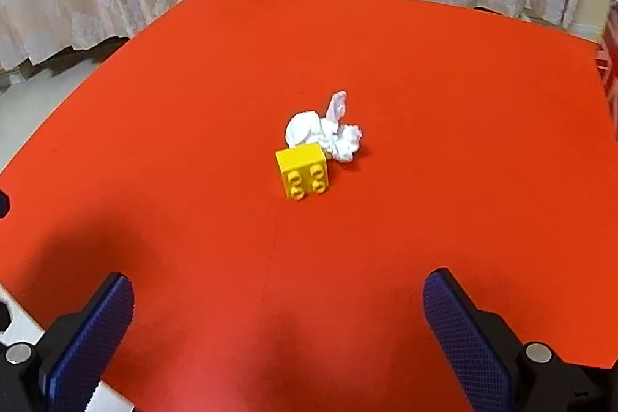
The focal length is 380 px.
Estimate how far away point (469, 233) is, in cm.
22.6
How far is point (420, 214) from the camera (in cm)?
24.2
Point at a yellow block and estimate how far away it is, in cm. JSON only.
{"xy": [301, 164], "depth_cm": 24.9}
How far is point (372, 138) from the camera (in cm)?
29.6
